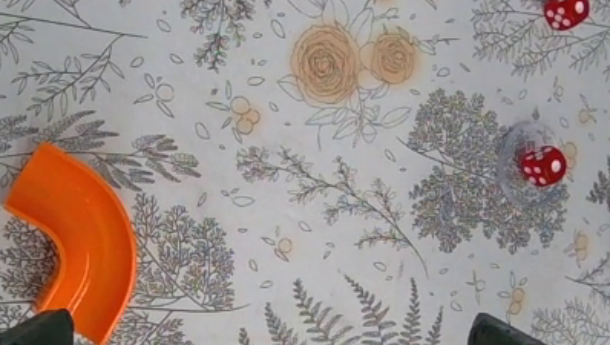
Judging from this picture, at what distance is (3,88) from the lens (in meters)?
0.269

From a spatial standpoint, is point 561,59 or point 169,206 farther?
point 561,59

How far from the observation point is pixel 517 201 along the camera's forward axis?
39.9 cm

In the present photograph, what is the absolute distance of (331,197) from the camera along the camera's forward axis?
34.2cm

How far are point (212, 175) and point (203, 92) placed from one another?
1.51 inches

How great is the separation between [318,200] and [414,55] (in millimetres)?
96

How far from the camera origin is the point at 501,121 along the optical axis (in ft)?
1.291

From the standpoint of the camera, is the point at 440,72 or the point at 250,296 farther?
the point at 440,72

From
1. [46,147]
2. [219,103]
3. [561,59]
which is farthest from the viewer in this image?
[561,59]

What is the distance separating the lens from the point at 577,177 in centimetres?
42.4

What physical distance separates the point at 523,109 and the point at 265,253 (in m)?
0.184

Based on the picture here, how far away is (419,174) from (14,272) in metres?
0.213

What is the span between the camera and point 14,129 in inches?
10.65

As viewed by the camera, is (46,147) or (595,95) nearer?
(46,147)

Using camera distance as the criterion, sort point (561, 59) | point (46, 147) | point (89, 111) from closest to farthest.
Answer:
1. point (46, 147)
2. point (89, 111)
3. point (561, 59)

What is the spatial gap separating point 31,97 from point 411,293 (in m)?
0.220

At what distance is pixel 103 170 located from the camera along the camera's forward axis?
28.7 cm

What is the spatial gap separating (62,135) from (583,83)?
1.030 ft

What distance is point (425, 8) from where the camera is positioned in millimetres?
367

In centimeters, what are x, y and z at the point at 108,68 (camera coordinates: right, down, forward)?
(-8.6, -4.5, 28.8)

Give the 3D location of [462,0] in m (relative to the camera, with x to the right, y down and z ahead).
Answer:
(0.086, -0.093, 0.378)

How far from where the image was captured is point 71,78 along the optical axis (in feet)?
0.922

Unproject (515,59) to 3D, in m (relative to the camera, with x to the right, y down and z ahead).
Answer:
(0.122, -0.065, 0.397)
